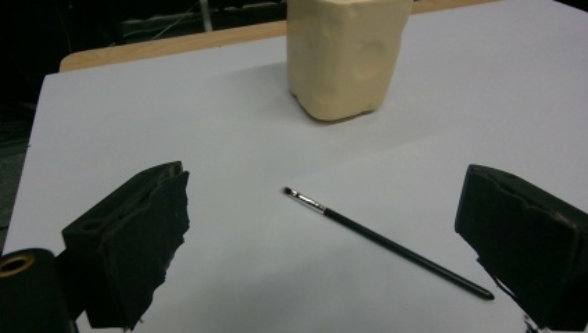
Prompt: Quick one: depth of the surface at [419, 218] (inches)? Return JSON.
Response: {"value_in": 8.6}

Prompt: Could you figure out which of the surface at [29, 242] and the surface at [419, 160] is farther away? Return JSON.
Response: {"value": "surface at [419, 160]"}

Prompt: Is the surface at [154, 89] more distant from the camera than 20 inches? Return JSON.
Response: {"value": false}

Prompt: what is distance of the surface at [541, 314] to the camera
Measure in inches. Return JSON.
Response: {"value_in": 2.6}

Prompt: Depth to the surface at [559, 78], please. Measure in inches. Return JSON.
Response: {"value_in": 14.1}

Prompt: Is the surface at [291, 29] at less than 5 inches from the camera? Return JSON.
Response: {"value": false}

